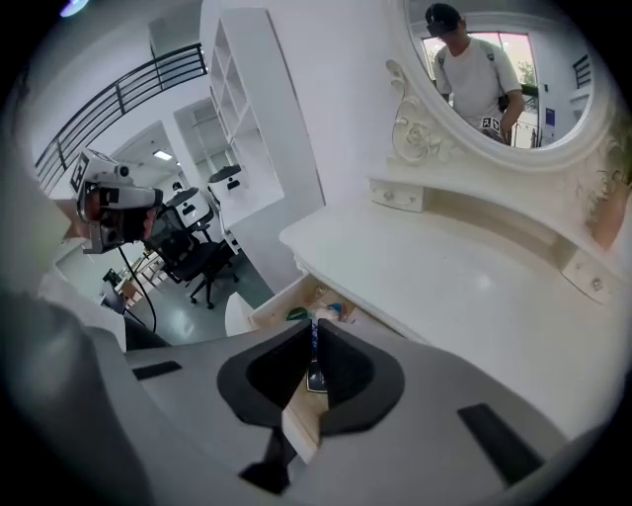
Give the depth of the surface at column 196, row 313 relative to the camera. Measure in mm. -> 1328 mm
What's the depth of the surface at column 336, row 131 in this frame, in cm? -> 55.1 cm
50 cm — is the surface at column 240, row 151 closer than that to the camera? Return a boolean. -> False
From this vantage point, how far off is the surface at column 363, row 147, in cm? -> 50.0 cm
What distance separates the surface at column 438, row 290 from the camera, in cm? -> 19.2 cm
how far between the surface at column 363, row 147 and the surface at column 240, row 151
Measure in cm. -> 111.2 cm
